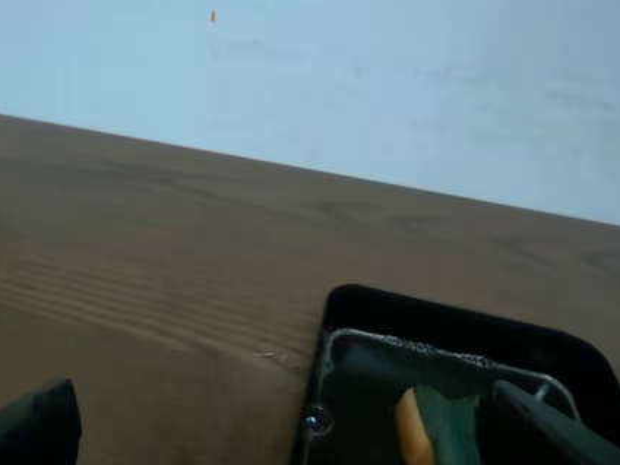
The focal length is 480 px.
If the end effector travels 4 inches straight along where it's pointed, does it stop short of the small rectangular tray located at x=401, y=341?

yes

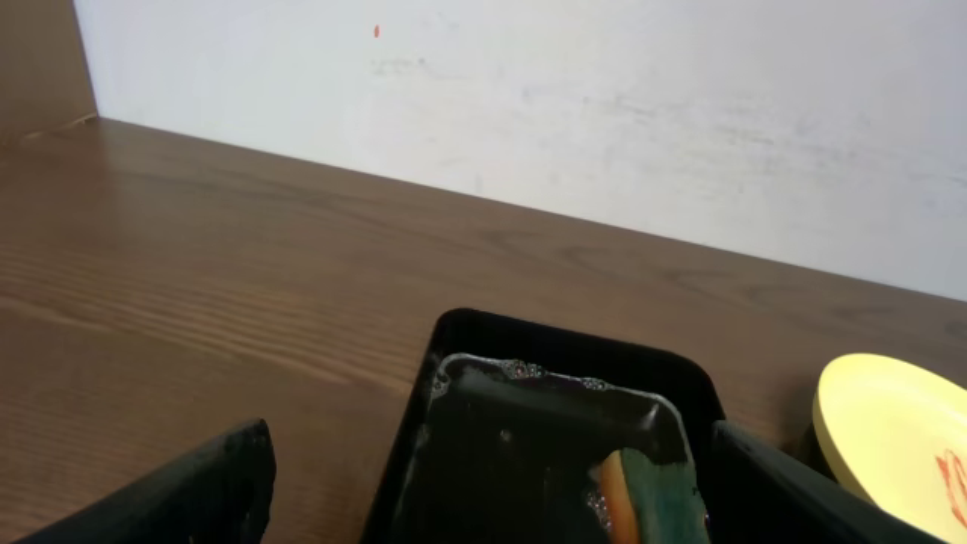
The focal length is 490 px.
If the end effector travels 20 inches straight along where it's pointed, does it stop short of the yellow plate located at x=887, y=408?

no

